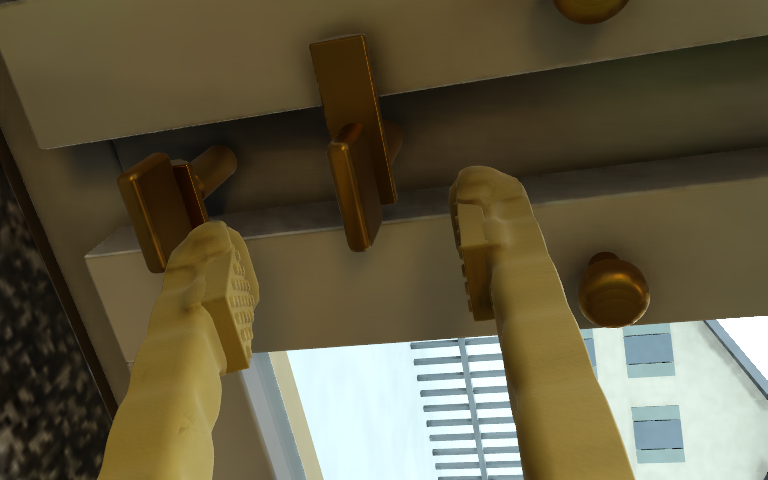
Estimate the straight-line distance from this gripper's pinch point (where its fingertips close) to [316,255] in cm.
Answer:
8.2

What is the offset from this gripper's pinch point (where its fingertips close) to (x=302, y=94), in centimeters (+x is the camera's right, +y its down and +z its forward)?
(-1.9, -5.0, 5.5)

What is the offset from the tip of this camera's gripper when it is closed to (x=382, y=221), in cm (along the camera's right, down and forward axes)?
(0.8, -0.7, 7.1)

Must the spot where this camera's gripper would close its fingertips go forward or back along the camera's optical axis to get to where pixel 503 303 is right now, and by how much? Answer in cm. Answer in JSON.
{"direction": "back", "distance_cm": 5.7}

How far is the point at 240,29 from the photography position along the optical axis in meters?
0.222

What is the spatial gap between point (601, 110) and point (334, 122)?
0.100 meters

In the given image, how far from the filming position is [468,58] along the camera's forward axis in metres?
0.214

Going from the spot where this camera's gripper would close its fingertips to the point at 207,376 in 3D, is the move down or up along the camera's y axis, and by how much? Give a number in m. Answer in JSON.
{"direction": "down", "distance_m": 0.024}

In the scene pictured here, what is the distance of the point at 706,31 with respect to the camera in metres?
0.200

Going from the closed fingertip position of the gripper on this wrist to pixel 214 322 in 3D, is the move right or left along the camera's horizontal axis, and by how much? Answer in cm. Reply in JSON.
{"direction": "left", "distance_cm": 2.7}

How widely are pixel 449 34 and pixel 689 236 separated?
104mm

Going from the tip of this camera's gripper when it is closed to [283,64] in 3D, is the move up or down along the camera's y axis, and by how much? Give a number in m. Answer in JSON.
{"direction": "up", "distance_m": 0.059}

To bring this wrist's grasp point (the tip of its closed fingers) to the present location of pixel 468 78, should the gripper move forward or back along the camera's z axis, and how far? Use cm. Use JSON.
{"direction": "forward", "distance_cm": 4.3}

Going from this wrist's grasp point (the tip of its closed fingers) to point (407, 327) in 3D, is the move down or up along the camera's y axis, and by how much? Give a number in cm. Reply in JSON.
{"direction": "down", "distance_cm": 3.3}

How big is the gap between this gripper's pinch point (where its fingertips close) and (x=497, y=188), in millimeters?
40

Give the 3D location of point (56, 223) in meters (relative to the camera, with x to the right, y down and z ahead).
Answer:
(-0.149, -0.007, 0.308)

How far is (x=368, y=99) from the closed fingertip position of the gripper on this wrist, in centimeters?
6.1

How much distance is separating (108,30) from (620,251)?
0.190 metres

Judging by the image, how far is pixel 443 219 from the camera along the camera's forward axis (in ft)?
0.783

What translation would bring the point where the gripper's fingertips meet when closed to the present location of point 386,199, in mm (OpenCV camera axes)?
(9, -14, 54)
